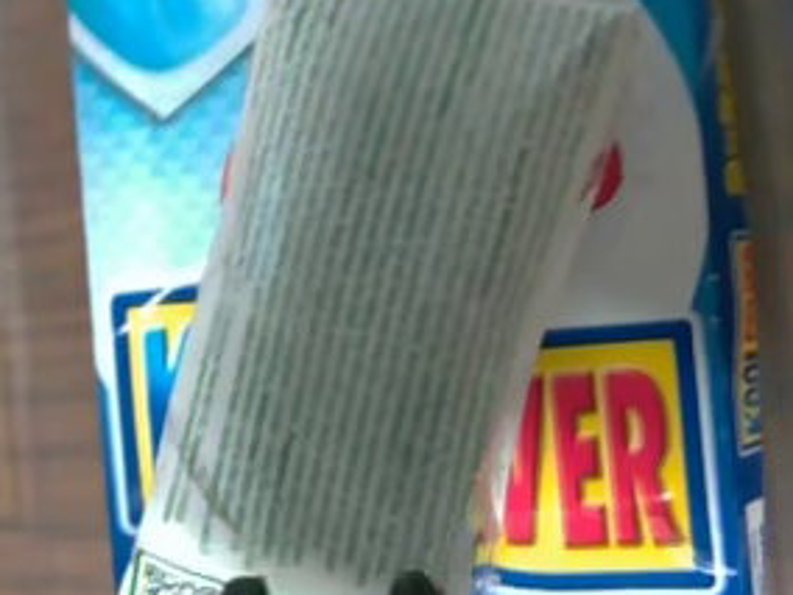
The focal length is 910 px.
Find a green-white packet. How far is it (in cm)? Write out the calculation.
Position in the image: (436, 85)
Edges: (189, 348), (511, 429)
Size in pixels = √((511 − 189)² + (429 − 348)²) = 332 px
Physical size ≈ 4.3 cm
Distance = focal length × physical size ÷ size in pixels = 910 × 4.3 ÷ 332 = 11.8 cm
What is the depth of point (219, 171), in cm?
14.8
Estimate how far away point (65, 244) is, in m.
0.192
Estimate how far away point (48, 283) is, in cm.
19.3
